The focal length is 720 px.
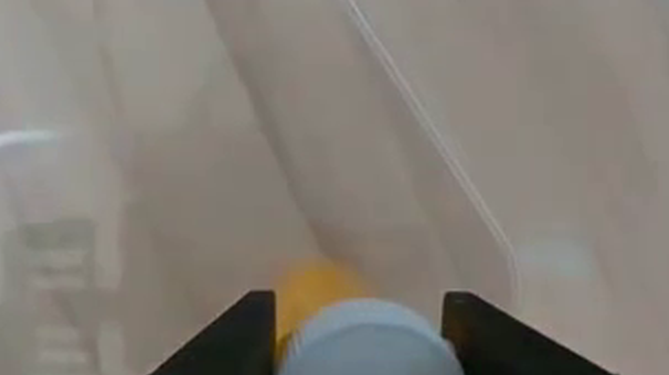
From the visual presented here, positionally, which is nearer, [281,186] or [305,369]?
[305,369]

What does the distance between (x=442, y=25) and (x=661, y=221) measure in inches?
2.83

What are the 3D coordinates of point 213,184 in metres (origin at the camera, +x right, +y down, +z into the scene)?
(-0.027, -0.001, 0.158)

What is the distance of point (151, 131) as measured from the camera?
0.511ft

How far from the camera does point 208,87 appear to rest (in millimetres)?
158

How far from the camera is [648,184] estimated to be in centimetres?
17.7

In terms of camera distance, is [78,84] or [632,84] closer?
[78,84]

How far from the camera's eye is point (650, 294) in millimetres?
177

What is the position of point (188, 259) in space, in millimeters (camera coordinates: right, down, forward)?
(-32, 16, 158)

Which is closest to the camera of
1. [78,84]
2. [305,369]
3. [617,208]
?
[305,369]

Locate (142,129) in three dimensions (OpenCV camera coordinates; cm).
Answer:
(-4.2, -1.3, 15.5)

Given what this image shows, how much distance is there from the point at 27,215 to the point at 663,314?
0.151m

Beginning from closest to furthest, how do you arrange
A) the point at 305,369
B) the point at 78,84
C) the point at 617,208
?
the point at 305,369 < the point at 78,84 < the point at 617,208

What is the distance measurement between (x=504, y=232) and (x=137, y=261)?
0.084 metres

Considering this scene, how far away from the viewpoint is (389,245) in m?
0.165

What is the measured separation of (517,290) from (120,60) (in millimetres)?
105

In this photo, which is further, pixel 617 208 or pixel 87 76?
pixel 617 208

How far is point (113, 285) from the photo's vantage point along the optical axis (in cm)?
15.5

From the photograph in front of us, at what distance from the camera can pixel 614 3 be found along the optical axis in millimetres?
173

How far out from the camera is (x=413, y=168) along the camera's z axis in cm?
16.6

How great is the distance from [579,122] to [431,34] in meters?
0.041

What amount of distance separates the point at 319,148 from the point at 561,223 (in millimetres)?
61

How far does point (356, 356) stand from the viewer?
85 mm
